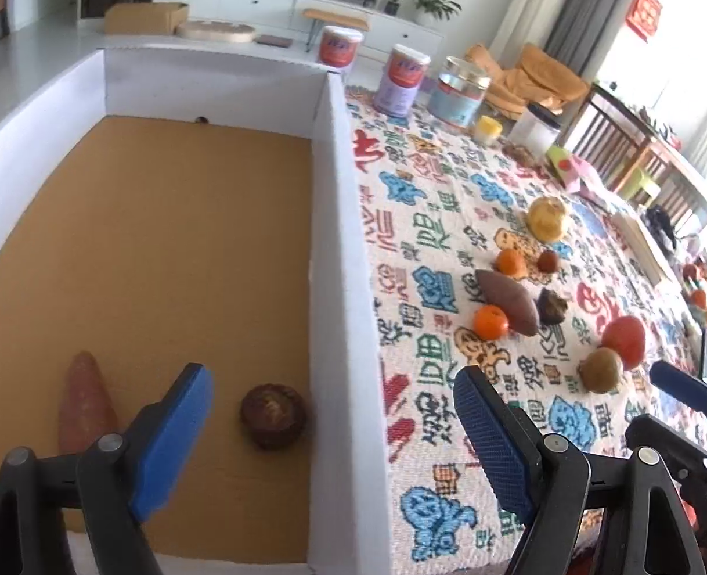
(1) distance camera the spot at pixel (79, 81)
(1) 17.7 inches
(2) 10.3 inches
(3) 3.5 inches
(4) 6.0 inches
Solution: 2
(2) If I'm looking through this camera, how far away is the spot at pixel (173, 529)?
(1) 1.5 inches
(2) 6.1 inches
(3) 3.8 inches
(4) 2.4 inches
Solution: 2
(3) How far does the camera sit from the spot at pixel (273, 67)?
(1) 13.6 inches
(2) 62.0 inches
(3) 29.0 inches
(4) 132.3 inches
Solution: 1
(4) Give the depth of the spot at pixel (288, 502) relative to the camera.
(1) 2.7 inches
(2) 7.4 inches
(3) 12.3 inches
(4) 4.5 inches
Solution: 2
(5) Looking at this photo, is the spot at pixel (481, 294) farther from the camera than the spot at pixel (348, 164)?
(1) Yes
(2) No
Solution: 1
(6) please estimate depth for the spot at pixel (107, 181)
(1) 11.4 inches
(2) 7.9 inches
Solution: 1
